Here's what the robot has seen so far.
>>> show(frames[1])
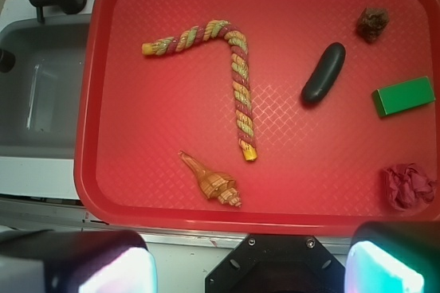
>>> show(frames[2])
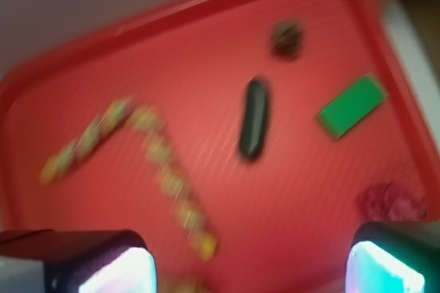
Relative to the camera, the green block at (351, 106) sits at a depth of 24.1 cm.
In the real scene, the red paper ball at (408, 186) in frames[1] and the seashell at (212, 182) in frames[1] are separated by 19.9 cm, point to point.
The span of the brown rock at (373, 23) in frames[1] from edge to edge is 3.0 cm.
